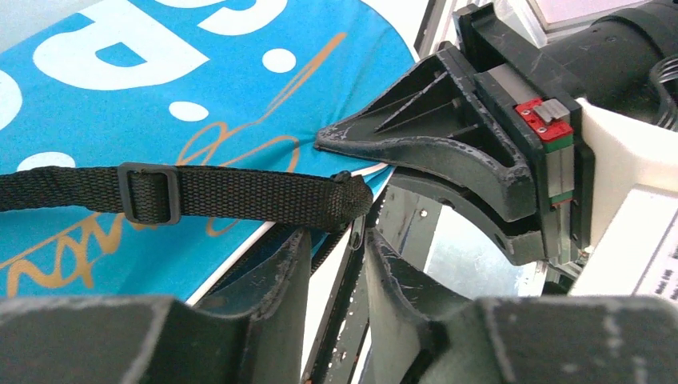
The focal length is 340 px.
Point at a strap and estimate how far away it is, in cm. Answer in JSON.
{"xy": [158, 194], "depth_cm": 12.0}
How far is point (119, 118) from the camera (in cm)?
16.5
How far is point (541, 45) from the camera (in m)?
0.640
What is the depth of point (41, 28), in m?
0.220
